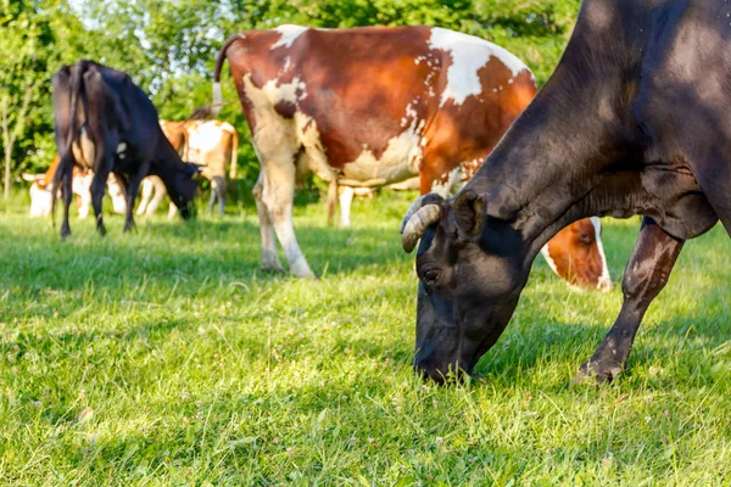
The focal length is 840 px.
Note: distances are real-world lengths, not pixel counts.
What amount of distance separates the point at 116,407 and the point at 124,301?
7.18ft

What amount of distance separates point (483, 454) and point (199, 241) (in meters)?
7.10

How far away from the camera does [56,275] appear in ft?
20.6

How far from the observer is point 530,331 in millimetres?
4648

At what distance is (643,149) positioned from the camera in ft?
11.4

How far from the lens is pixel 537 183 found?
3707 mm

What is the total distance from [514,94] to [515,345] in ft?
10.5

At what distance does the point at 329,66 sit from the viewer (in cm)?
725

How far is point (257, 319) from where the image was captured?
503cm

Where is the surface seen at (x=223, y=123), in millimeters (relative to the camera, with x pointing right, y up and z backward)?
(-3531, 2985, -20984)

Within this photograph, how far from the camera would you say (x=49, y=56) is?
22766 millimetres

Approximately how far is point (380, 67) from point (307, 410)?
4.50 meters

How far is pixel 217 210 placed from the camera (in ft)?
66.1

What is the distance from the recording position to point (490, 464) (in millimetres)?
2717

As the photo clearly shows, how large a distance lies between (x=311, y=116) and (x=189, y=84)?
666 inches

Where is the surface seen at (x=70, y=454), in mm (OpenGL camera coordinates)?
(-937, -670, -2674)

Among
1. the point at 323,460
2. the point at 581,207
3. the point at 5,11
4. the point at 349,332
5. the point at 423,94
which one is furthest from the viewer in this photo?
the point at 5,11

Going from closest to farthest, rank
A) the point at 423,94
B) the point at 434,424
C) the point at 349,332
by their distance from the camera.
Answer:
the point at 434,424 < the point at 349,332 < the point at 423,94

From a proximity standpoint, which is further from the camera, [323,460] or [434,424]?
[434,424]

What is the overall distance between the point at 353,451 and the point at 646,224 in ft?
7.14

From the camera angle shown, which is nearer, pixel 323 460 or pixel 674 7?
pixel 323 460

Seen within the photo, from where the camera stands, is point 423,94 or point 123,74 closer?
point 423,94

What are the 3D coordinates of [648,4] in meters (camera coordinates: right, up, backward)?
(1.15, 0.97, -3.41)
